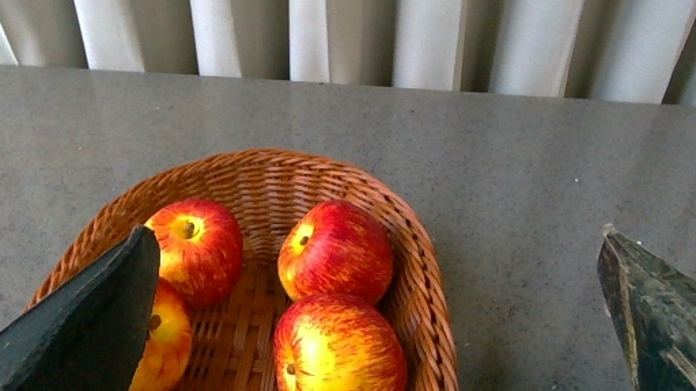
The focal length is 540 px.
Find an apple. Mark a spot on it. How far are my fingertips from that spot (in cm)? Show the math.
Where the fingertips would meet: at (371, 245), depth: about 10.2 cm
Apple: at (335, 250), depth: about 32.6 cm
Ahead = object depth - fingertip depth = 32.6 - 10.2 = 22.4 cm
Right of the fingertips: about -0.2 cm
Down from the fingertips: about 5.0 cm
Straight-line distance = sqrt(ahead^2 + right^2 + down^2) = sqrt(22.4^2 + (-0.2)^2 + 5.0^2) = 23.0 cm
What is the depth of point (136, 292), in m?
0.089
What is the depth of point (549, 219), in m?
0.482
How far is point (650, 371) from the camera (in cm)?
8.3
